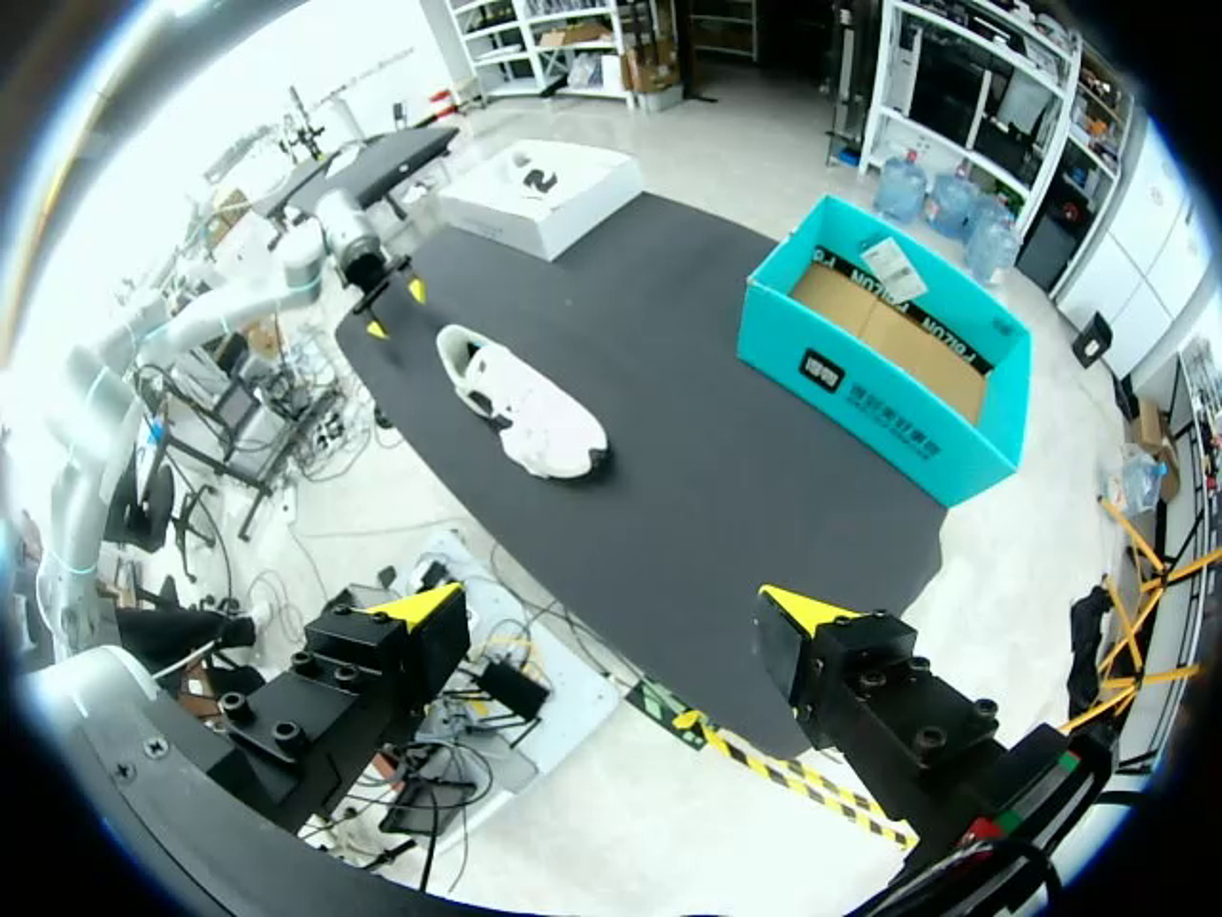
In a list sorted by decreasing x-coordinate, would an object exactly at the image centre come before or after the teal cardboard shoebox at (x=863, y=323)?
after
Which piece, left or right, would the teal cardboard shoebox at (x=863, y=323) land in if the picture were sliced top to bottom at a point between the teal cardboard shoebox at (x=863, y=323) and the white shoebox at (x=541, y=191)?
right
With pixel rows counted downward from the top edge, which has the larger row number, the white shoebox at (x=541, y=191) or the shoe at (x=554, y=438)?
the shoe
